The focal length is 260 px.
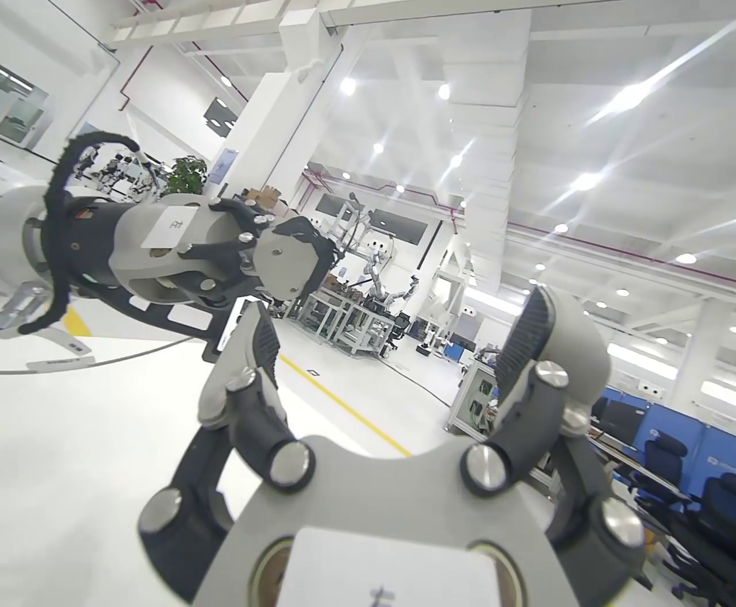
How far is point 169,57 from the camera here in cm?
567.6

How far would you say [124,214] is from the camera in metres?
0.192

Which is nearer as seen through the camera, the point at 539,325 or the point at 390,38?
the point at 539,325

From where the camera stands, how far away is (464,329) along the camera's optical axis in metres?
7.391

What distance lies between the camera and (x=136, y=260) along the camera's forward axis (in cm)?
18.2

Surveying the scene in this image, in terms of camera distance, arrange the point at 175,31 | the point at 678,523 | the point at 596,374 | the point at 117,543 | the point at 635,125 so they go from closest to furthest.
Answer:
the point at 596,374
the point at 117,543
the point at 678,523
the point at 635,125
the point at 175,31

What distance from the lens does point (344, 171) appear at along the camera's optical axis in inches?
288.21

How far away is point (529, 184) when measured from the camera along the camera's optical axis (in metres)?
5.039

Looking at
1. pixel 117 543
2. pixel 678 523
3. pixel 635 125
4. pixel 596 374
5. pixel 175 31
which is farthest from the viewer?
pixel 175 31

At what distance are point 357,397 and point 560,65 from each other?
475.5 cm

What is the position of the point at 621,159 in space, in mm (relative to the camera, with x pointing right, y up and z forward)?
(3541, 1907, 3917)

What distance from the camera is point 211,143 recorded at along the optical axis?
628.0 centimetres

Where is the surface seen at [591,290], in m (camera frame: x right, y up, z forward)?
(5.088, -0.159, 6.444)

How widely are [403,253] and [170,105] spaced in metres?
6.334

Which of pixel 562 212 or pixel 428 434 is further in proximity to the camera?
pixel 562 212

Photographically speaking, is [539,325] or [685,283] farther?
[685,283]

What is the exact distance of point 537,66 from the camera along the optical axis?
3.389 m

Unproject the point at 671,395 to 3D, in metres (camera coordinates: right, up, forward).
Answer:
(5.601, -2.217, 5.086)

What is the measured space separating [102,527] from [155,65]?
341.59 inches

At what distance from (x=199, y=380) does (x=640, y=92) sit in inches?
191.41

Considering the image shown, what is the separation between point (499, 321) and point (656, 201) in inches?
161.21

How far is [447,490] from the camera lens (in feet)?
0.199

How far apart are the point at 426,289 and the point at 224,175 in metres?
4.961
